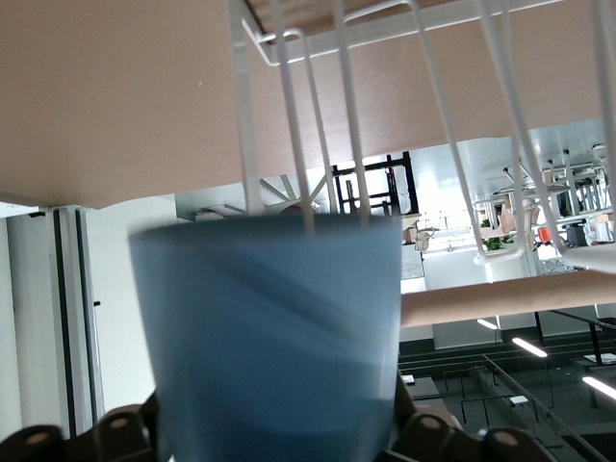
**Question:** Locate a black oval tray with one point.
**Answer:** No black oval tray visible.

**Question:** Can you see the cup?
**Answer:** Yep.

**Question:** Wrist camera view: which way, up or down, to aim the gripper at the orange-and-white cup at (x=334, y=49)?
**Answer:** Not found.

